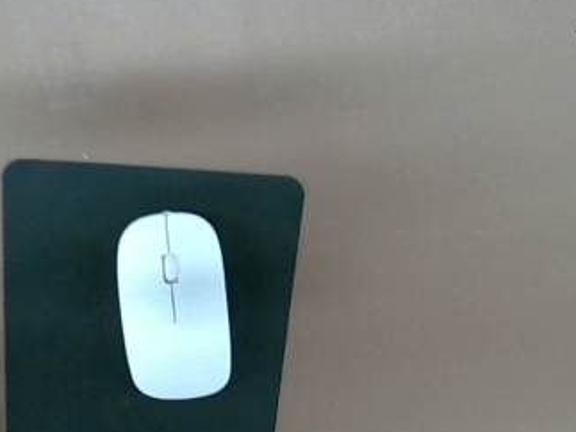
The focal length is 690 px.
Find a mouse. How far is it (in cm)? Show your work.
Position in the image: (168, 261)
Endpoints: (119, 310), (228, 300)
Apparent size = sqrt((228 - 119)**2 + (310 - 300)**2) = 109 px
Physical size ~ 5.8 cm
Depth = focal length * physical size / apparent size = 690 * 5.8 / 109 = 36.7 cm
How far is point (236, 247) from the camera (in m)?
0.38
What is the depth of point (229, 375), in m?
0.41
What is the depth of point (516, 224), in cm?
38.4
